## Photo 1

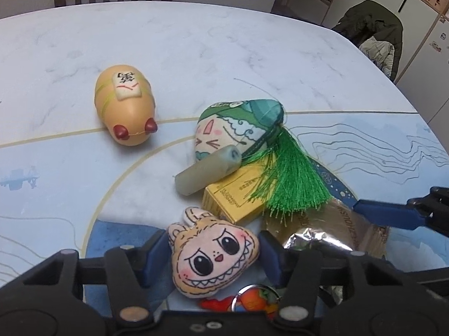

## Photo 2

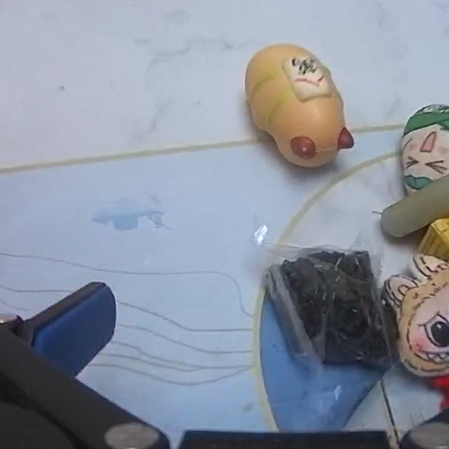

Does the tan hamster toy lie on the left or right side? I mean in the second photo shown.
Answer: Right
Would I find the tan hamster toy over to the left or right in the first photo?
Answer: Left
